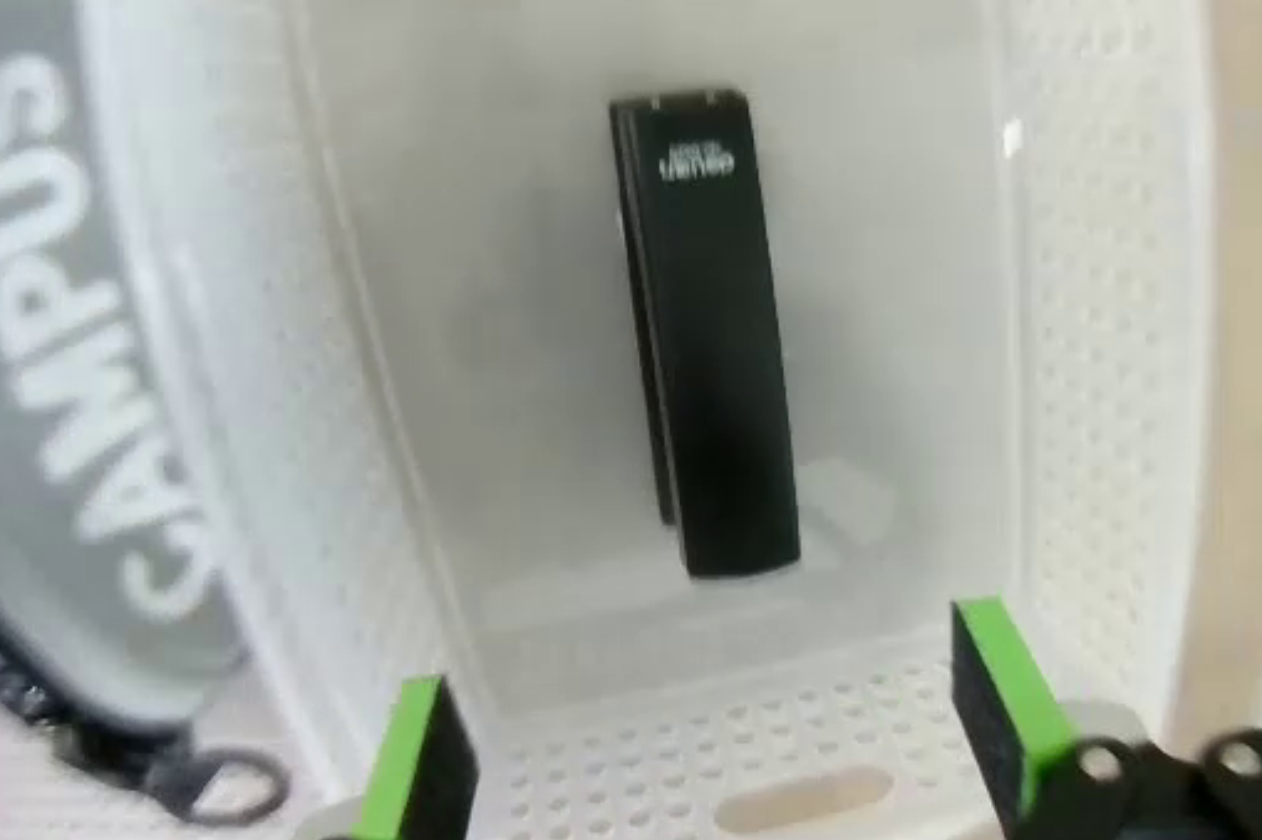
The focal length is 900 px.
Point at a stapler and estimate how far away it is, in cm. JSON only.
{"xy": [705, 325], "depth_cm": 19.7}
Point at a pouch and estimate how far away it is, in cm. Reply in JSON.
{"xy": [38, 335], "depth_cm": 17.7}
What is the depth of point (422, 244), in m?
0.23
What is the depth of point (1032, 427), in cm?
26.4
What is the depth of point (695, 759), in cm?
26.1
